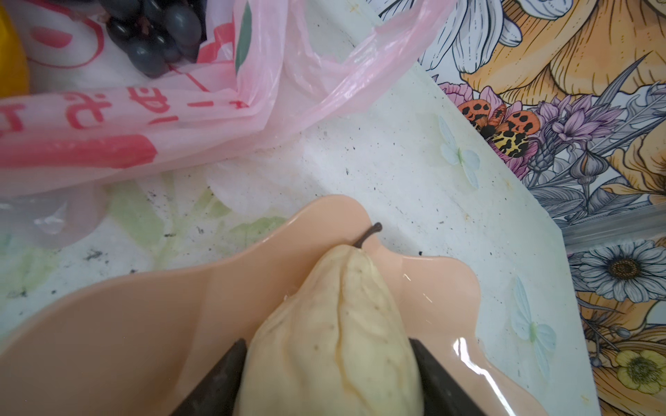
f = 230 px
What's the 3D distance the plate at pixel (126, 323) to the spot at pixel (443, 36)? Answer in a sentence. As the crow flies, the plate at pixel (126, 323) to the spot at pixel (443, 36) is 0.484 m.
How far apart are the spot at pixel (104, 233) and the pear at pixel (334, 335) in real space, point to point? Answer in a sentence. In the real scene, the spot at pixel (104, 233) and the pear at pixel (334, 335) are separated by 0.124 m, point to point.
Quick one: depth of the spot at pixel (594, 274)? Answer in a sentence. From where the picture was taken, the spot at pixel (594, 274) is about 0.468 m away.
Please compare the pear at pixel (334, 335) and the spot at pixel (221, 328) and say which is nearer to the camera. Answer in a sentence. Between the spot at pixel (221, 328) and the pear at pixel (334, 335), the nearer to the camera turns out to be the pear at pixel (334, 335).
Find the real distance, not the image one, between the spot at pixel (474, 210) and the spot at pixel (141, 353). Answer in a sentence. Measured in 3D, the distance from the spot at pixel (474, 210) to the spot at pixel (141, 353) is 0.368 m.
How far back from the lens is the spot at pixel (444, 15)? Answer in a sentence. Judging by eye, the spot at pixel (444, 15) is 0.125 m from the camera.
